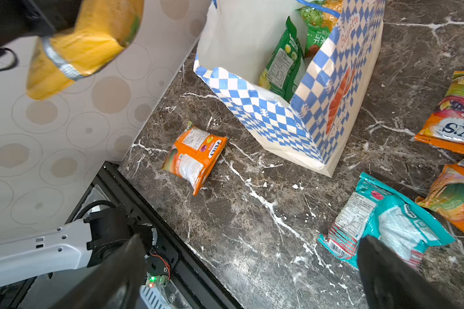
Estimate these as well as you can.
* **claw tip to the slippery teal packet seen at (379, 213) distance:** 0.307 m.
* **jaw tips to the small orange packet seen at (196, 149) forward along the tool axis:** 0.374 m.
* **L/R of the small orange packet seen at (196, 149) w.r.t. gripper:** Left.
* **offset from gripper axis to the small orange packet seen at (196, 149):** 0.131 m left; 0.193 m down.
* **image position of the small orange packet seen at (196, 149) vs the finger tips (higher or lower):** Higher.
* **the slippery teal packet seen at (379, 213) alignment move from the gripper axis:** 0.186 m right; 0.169 m down.
